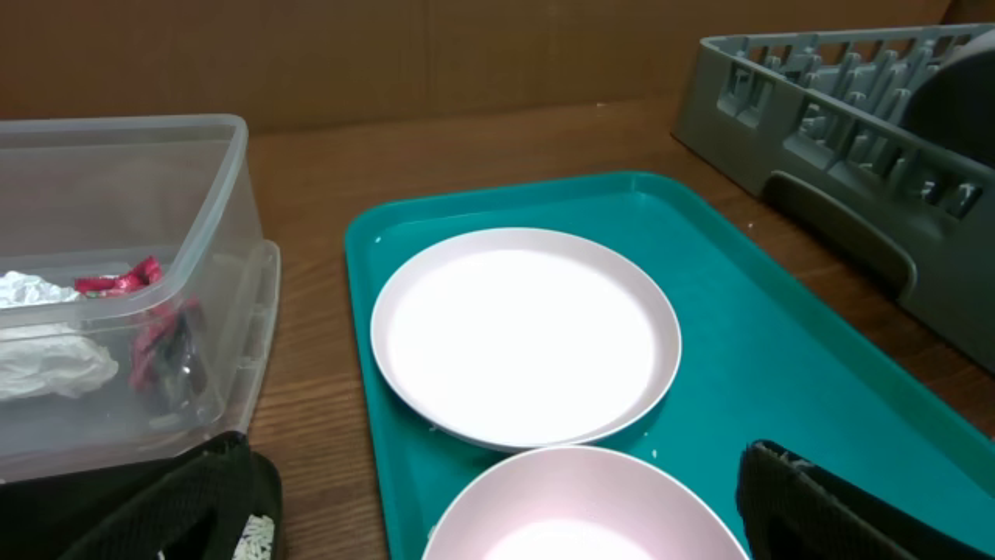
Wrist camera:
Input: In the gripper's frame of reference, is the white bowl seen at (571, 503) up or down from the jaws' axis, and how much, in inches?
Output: Down 4.2 inches
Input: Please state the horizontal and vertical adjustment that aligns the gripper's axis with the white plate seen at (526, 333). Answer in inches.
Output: Right 0.7 inches, then down 3.9 inches
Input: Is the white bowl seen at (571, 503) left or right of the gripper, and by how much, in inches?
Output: Right 1.2 inches
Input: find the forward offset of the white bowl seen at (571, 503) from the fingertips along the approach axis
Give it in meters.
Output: 0.080 meters
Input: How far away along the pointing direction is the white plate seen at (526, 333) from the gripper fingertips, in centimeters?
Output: 20.3 centimeters
